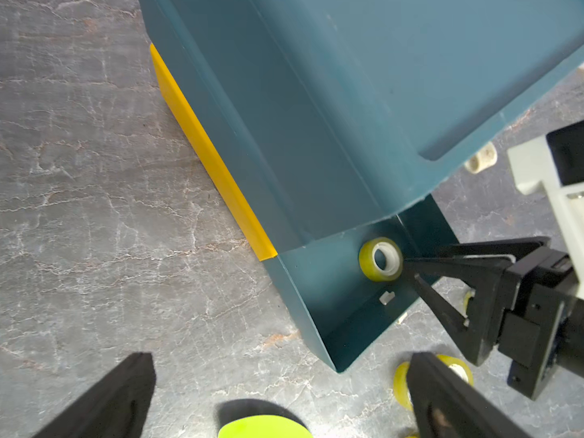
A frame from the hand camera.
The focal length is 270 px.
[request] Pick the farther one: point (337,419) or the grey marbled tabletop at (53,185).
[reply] point (337,419)
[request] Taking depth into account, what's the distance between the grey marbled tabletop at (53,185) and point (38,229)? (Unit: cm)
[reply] 4.1
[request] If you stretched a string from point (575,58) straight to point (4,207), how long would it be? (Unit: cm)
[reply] 39.8
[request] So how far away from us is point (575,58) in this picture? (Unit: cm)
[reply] 12.3
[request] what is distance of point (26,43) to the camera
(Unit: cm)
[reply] 25.7
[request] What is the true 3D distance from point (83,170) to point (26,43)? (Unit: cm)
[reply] 14.1
